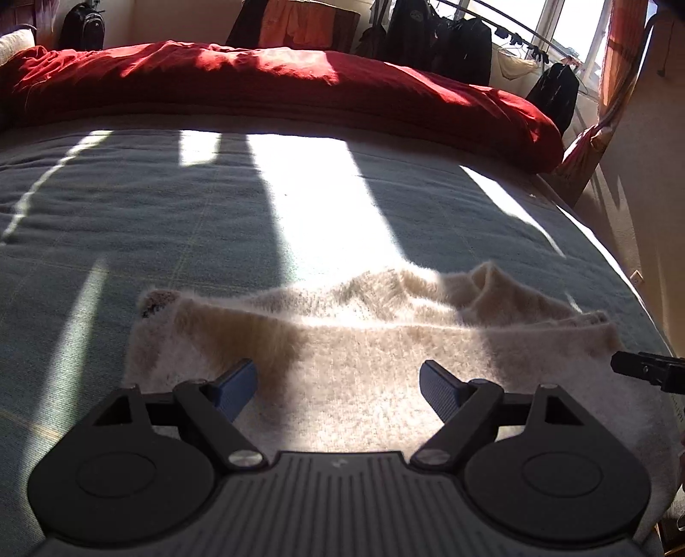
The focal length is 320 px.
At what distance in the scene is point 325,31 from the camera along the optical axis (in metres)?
1.25

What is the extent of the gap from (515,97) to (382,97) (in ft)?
1.91

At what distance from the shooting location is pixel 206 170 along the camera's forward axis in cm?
39.2

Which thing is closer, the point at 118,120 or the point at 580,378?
the point at 580,378

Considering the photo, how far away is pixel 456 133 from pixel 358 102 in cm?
27.1

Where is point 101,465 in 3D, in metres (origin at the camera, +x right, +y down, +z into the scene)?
(-0.051, 0.038, 0.047)

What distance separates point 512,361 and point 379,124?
62.4 cm

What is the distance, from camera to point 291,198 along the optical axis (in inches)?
14.75

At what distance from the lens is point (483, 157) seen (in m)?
0.76

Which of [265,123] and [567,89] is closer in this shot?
[265,123]

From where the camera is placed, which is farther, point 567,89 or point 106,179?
point 567,89

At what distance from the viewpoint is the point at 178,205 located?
321 mm

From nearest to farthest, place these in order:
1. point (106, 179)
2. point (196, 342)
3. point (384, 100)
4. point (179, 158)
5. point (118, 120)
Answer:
1. point (196, 342)
2. point (106, 179)
3. point (179, 158)
4. point (118, 120)
5. point (384, 100)

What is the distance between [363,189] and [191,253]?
0.843 feet

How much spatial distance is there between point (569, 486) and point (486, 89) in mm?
1257

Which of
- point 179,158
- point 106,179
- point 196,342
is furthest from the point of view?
point 179,158

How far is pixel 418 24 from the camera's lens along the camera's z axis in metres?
1.05

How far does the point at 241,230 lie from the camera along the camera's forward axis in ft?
1.02

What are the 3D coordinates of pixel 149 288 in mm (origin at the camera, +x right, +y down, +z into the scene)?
(-155, -1, 227)

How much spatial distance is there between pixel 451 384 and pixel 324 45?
1762mm

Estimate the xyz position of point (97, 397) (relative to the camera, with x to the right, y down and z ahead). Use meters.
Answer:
(-0.156, 0.069, 0.154)

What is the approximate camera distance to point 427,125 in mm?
684

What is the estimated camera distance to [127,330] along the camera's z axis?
0.642 feet
